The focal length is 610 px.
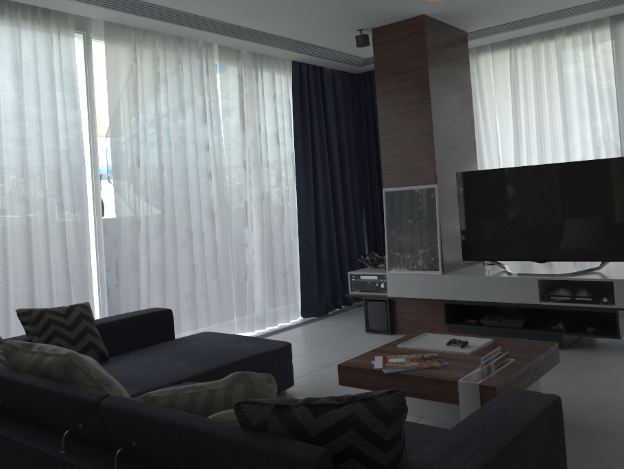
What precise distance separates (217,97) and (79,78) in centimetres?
121

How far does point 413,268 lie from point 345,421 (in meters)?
3.54

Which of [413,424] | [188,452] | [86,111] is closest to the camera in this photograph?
[188,452]

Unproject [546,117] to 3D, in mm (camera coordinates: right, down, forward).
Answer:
(2209, -1104, 5618)

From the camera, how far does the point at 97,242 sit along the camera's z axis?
4.46 m

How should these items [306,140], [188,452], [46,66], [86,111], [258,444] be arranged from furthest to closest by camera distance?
[306,140] > [86,111] > [46,66] > [188,452] > [258,444]

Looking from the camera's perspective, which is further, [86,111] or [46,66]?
[86,111]

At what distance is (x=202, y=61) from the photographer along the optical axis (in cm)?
503

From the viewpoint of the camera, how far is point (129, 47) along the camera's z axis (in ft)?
14.7

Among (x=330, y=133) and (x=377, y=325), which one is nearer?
(x=377, y=325)

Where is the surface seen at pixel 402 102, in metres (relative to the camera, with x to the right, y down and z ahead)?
(0.73, -1.07, 4.85)

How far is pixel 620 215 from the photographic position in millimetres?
4051

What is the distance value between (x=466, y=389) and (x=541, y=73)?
4.00 m

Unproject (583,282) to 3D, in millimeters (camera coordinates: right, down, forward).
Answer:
(2005, 351, 4490)

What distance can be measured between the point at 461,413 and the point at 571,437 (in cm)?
60

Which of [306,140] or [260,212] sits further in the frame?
[306,140]

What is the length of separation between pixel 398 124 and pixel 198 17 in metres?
1.77

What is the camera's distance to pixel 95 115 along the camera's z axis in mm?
4450

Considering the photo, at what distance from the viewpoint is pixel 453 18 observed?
4.81 m

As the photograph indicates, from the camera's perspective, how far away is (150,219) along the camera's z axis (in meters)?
4.71

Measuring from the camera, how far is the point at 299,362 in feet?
14.5

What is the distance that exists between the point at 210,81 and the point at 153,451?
398 centimetres

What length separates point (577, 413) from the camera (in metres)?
3.06
